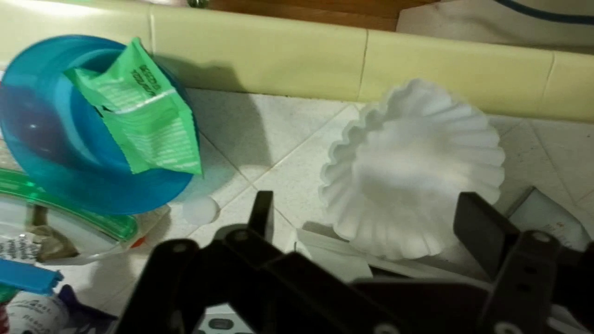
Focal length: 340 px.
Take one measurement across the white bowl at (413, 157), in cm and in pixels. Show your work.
True span ≈ 13.3 cm
Edge pixels: (345, 239), (476, 109)
Apparent span = √((476 - 345)² + (239 - 109)²) = 185 px
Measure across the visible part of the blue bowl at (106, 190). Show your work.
True span ≈ 11.9 cm
Edge pixels: (38, 42), (127, 214)
Apparent span = √((127 - 38)² + (214 - 42)²) = 194 px
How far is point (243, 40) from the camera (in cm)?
24.6
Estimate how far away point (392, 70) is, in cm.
26.4
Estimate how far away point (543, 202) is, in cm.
29.9
